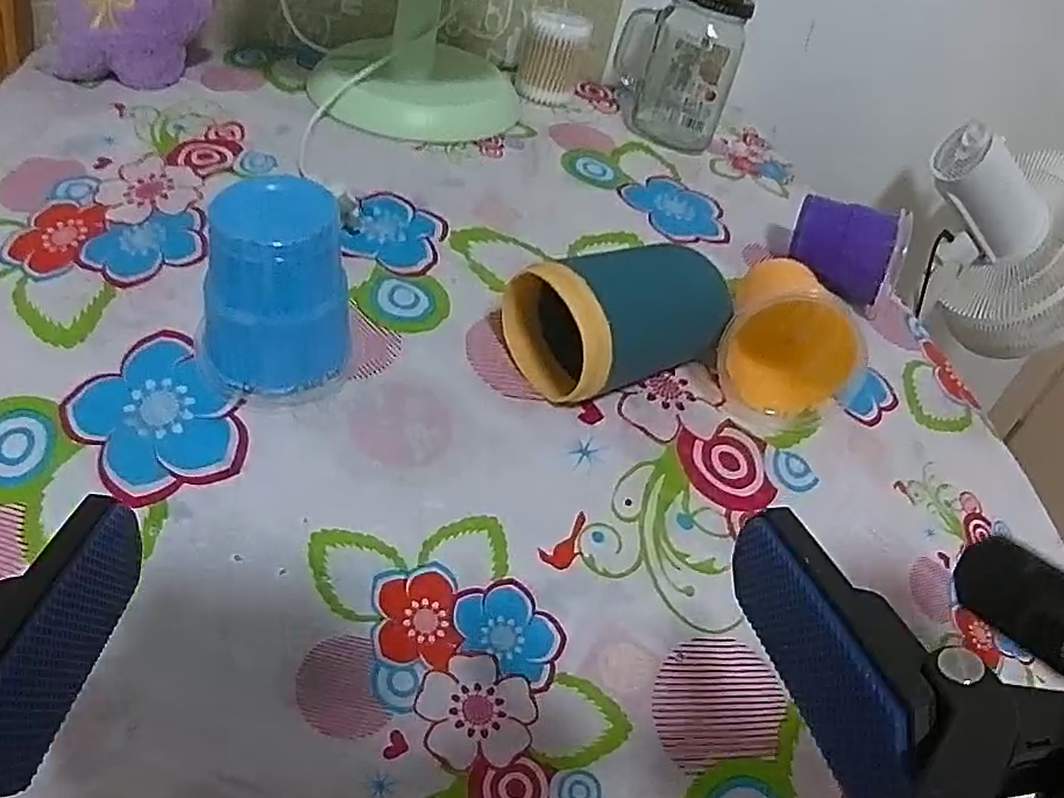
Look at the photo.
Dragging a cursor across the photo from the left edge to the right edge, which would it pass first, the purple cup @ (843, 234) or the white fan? The purple cup.
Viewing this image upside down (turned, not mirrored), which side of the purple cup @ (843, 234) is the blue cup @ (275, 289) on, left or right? Right.
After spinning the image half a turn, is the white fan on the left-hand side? Yes.
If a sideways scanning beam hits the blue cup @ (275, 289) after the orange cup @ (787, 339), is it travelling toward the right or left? Left.
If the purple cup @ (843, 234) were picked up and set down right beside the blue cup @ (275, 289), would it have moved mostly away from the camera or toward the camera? Toward the camera.
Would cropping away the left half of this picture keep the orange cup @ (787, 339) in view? Yes.
